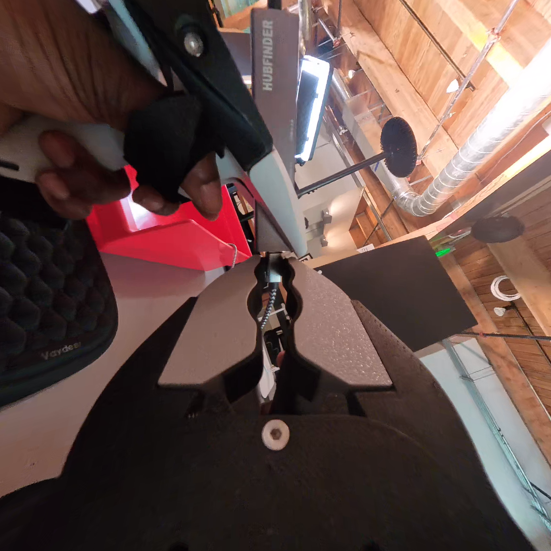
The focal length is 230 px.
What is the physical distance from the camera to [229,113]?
0.260 ft

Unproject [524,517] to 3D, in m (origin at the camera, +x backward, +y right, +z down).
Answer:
(-3.577, 3.852, 3.746)

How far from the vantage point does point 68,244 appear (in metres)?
0.177

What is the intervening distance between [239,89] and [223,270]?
0.559m

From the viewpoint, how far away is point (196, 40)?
69mm

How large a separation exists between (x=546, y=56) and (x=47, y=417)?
2420 mm

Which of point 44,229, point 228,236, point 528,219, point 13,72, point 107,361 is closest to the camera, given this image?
point 13,72

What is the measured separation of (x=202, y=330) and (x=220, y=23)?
17.175 ft

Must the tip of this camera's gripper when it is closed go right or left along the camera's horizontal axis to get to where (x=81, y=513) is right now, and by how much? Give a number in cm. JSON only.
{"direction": "left", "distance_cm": 3.3}

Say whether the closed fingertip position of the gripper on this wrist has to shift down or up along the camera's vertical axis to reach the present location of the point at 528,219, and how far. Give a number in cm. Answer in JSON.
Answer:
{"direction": "up", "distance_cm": 60.3}

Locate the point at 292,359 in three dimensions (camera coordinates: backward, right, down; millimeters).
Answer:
(-72, 5, 26)

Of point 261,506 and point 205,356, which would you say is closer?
point 261,506

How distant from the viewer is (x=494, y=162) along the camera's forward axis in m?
2.576

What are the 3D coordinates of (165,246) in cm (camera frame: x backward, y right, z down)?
(-25.5, -12.2, -3.2)

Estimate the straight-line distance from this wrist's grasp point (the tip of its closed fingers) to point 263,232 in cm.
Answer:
3.2

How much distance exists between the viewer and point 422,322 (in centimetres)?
60.7

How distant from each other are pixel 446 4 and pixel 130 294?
3519mm

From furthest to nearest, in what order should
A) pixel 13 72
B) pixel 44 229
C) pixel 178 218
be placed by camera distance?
pixel 178 218 > pixel 44 229 > pixel 13 72

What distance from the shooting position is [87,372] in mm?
175

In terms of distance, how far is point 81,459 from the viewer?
1.93 inches

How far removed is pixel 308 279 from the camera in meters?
0.108

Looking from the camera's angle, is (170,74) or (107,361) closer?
(170,74)

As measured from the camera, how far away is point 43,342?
137mm

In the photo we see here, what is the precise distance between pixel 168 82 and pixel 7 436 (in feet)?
0.622

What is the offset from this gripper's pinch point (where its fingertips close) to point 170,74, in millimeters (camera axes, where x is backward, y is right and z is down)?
(66, -35, -60)

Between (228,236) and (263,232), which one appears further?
(228,236)
